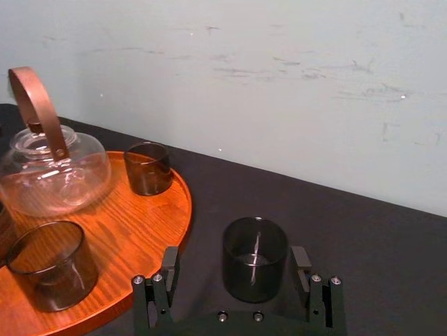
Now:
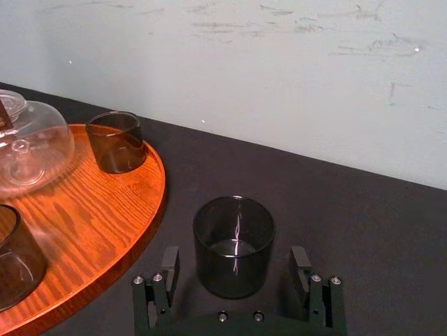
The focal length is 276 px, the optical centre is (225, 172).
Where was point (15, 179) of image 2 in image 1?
[65, 200]
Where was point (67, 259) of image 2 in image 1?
[114, 268]
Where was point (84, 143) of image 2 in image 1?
[118, 168]
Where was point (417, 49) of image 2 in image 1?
[403, 96]
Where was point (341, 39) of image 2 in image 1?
[341, 86]
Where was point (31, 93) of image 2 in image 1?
[67, 122]
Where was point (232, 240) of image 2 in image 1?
[251, 255]
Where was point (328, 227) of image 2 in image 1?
[332, 244]
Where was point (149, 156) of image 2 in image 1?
[174, 181]
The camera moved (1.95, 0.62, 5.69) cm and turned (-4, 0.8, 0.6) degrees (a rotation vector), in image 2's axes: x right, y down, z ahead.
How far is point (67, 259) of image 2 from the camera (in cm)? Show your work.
Same point in image 1: (114, 268)
Lens distortion: small
Corrected for the turn = (114, 268) rotated by (4, -0.8, -0.6) degrees = (113, 248)
Shift in x = 113 - 67 = 46 px
Pixels from centre = 113 - 225 = -112 px
Depth = (focal length * move right - pixels from centre * move ahead) / shift = (276 * 1.95 - (-112) * 5.69) / 46 = (538.2 - (-637.28)) / 46 = 1175.48 / 46 = 25.6 cm
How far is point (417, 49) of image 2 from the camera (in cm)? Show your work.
Same point in image 1: (403, 96)
Lens distortion: small
Corrected for the turn = (403, 96) rotated by (4, -0.8, -0.6) degrees = (401, 74)
Shift in y = 74 - 49 = 25 px
Pixels from centre = 74 - 172 = -98 px
Depth = (focal length * move down - pixels from centre * move ahead) / shift = (276 * 0.62 - (-98) * 5.69) / 25 = (171.12 - (-557.62)) / 25 = 728.74 / 25 = 29.1 cm
